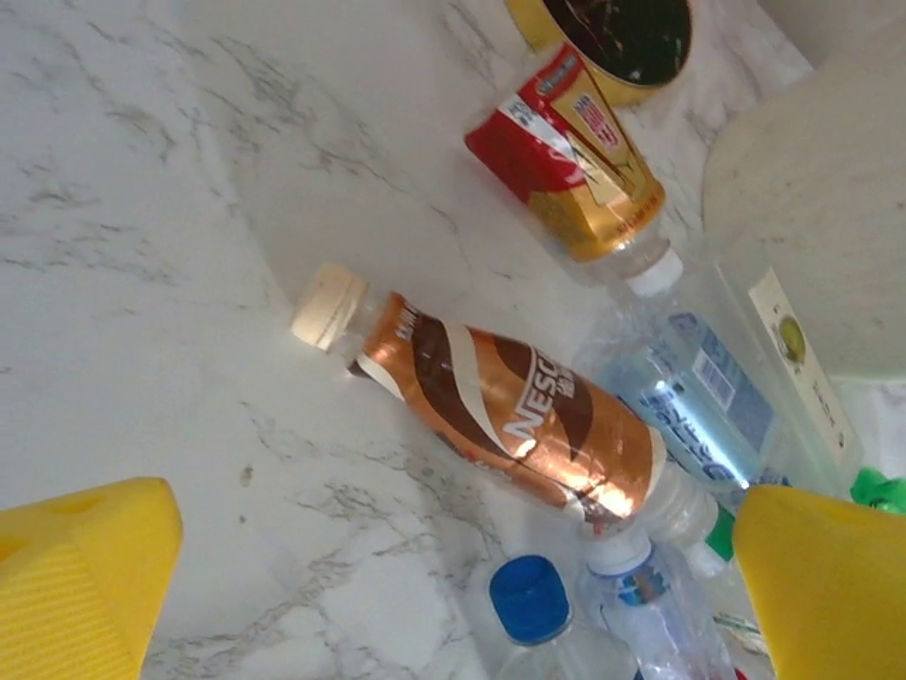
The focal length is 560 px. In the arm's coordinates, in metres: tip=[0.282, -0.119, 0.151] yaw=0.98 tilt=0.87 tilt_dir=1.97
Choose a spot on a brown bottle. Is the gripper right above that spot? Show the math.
Brown bottle: pixel (510, 425)
Spot straight below the gripper: (259, 468)
Offset right in the image ≈ 0.080 m
Offset up in the image ≈ 0.017 m
Image right, in the arm's axes = (cos(yaw), sin(yaw)) = (cos(0.98), sin(0.98)) = (0.557, 0.830)
Image up, in the arm's axes = (-sin(yaw), cos(yaw)) = (-0.830, 0.557)
Move = offset right × image right + offset up × image up = 0.080 × (0.557, 0.830) + 0.017 × (-0.830, 0.557) = (0.030, 0.076) m
Goal = tip + move = (0.282, -0.119) + (0.030, 0.076) = (0.312, -0.043) m
Length of the move = √(0.030² + 0.076²) = 0.082 m
Lined up (within 0.02 m)? 0.082 ≥ 0.02, so no
